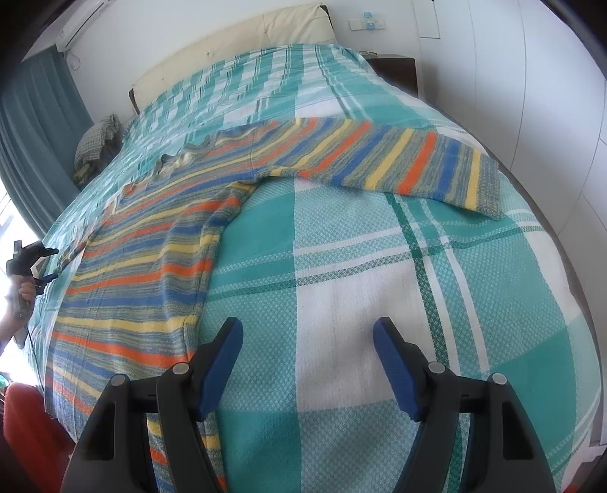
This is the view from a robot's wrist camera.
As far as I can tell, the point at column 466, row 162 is 17.3 cm from the camera.
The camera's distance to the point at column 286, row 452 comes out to 9.0 cm.
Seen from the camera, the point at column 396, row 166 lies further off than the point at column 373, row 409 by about 9.3 cm.
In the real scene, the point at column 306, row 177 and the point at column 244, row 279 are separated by 11.2 cm, point to point.
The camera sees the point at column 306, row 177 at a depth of 21.0 cm.
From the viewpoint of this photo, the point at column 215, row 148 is 33.4 cm away.
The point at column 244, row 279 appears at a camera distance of 16.4 cm.
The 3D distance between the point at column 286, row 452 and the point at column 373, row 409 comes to 5.1 cm.
